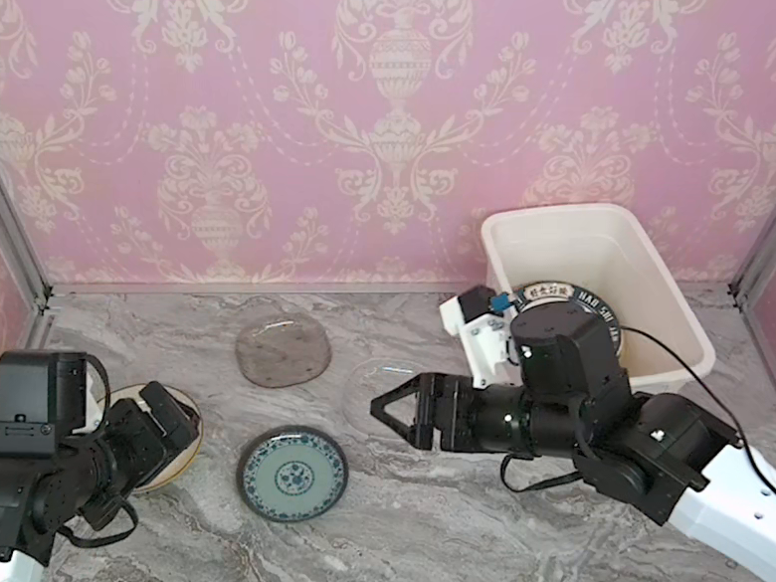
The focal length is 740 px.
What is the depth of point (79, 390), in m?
0.557
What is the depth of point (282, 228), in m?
1.186
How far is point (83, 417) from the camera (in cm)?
56.4
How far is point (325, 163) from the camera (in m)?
1.087
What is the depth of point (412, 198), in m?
1.136
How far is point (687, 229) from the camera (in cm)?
118.7
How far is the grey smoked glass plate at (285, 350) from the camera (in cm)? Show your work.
Actual size: about 15.4 cm
Opposite edges: (236, 350), (334, 350)
Size in pixels = 334 - 236 = 98 px
Depth = focal length * actual size / size in pixels = 740 * 15.4 / 98 = 116.3 cm
